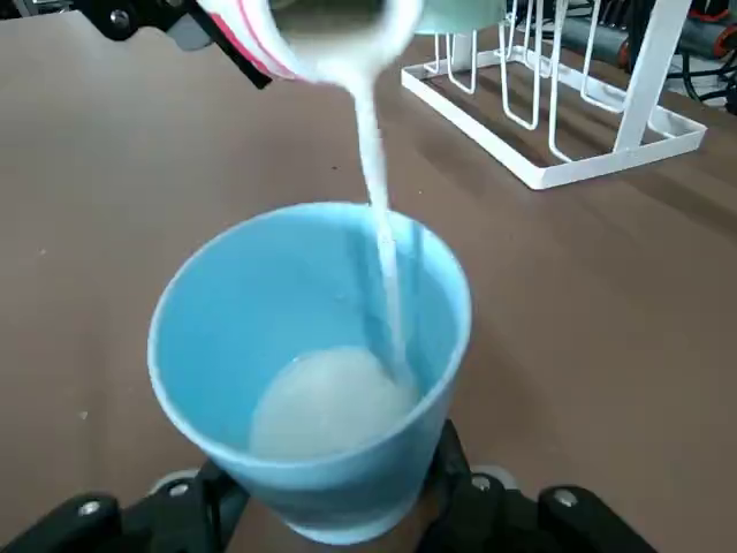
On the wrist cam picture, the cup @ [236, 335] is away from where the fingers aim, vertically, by 0.040 m up.
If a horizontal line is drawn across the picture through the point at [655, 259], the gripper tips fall below it.
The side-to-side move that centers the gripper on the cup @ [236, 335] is 0.031 m left.
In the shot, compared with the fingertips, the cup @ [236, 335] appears higher.
